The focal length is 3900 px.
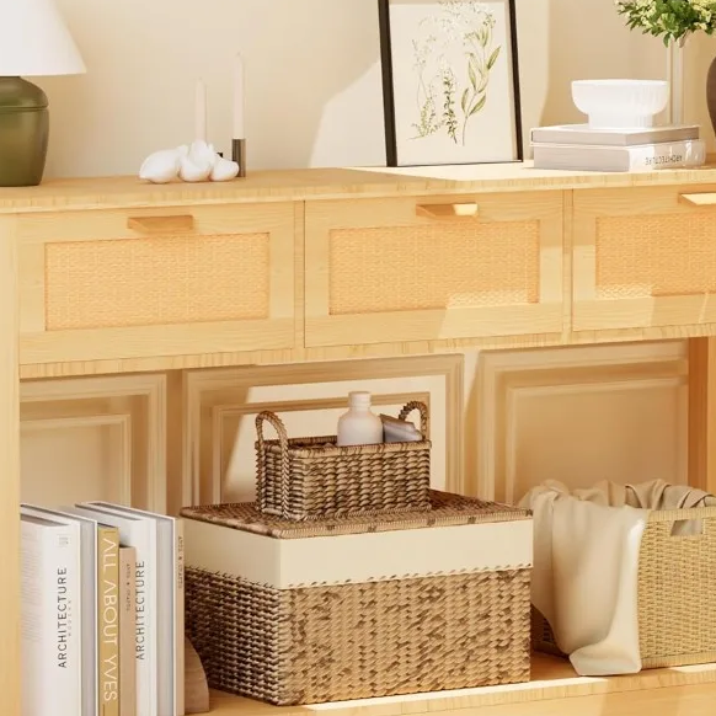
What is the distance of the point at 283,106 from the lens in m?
6.63

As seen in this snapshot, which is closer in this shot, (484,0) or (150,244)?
(150,244)

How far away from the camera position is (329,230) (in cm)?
589

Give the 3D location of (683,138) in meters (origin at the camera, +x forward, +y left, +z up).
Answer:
(6.47, -0.54, 0.36)

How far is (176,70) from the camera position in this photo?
647 cm

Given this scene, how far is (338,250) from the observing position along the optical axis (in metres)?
5.91

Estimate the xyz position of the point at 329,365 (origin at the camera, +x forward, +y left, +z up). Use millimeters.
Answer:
(6701, 50, -14)

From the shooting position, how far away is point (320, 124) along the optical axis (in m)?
6.69

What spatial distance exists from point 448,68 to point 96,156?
0.70 metres

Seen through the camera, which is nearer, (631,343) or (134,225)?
(134,225)

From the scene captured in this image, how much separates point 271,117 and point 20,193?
1.07 m

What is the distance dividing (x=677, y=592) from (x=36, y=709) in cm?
127

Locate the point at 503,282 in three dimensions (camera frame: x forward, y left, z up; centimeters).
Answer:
(613, -23, 12)

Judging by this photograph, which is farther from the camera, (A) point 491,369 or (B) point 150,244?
(A) point 491,369

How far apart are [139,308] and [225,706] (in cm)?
73

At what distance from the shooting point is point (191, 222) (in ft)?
18.8

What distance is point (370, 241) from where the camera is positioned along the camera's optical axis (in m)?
5.95

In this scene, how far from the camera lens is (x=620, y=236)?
6270 millimetres

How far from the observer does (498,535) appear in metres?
6.29

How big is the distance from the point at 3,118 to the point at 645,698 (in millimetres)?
1488

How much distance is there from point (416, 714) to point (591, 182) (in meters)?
0.88
